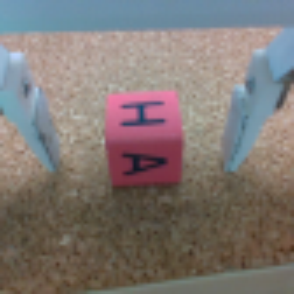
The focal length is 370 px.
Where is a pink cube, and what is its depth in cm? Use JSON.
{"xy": [148, 141], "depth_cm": 16.5}
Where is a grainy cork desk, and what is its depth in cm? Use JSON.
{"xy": [148, 236], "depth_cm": 16.9}
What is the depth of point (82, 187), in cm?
18.9
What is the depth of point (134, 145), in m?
0.17
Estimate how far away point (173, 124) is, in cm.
16.8
